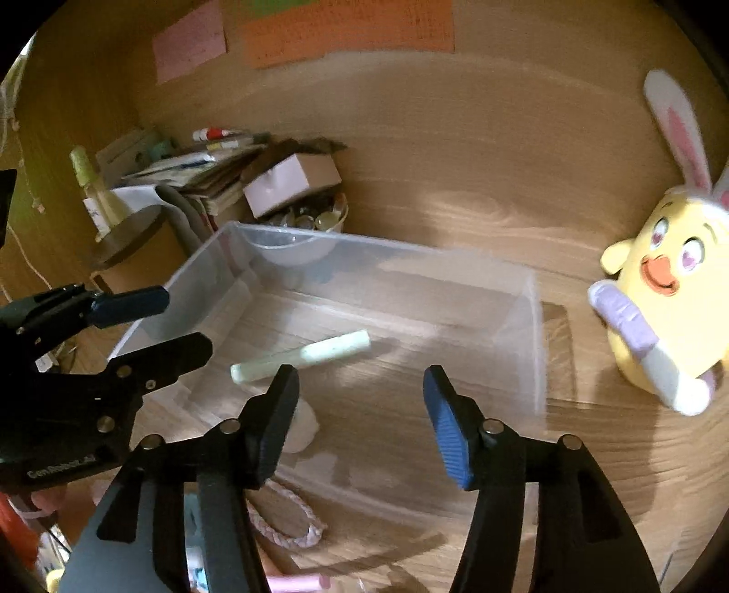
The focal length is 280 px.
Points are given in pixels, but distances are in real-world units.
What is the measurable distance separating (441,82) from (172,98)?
0.35 metres

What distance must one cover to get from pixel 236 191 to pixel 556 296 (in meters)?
0.34

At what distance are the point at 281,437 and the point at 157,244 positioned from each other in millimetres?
209

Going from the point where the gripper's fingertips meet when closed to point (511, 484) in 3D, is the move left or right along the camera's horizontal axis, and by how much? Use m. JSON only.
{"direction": "right", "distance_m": 0.037}

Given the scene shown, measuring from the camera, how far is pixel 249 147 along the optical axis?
23.3cm

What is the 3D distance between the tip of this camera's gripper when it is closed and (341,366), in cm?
8.8

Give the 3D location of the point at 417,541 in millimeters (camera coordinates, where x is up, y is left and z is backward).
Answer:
(-145, -36, -123)

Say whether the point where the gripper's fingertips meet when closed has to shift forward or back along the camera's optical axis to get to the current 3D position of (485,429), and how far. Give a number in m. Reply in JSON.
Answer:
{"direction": "back", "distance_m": 0.057}

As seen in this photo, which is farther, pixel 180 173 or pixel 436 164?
pixel 436 164

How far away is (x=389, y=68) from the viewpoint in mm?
184

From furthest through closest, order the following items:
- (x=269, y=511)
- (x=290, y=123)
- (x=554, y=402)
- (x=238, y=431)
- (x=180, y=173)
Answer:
(x=290, y=123)
(x=180, y=173)
(x=554, y=402)
(x=269, y=511)
(x=238, y=431)

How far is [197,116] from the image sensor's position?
267 mm

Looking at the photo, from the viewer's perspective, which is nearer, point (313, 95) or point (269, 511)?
point (269, 511)

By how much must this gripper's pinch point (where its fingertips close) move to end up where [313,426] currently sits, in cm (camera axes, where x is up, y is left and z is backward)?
(-4.6, 3.1, -4.5)

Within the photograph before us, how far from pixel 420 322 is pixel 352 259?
7.8 centimetres

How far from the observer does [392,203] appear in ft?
0.94

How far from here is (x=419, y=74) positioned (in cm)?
18.0

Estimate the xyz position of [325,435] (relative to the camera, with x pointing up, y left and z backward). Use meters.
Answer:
(-0.091, 0.023, -0.178)

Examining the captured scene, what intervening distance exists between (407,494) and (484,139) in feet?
0.94

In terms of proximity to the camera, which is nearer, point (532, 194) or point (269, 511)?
point (269, 511)

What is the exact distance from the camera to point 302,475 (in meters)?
0.16

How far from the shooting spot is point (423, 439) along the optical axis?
0.558ft

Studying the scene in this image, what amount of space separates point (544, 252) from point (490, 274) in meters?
0.14

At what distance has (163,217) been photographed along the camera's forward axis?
20.0 cm

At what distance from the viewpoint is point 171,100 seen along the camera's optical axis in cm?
25.2

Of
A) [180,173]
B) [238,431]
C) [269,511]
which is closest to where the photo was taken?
[238,431]

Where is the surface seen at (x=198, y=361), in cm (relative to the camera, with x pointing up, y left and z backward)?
(-2.8, 7.7, -11.9)
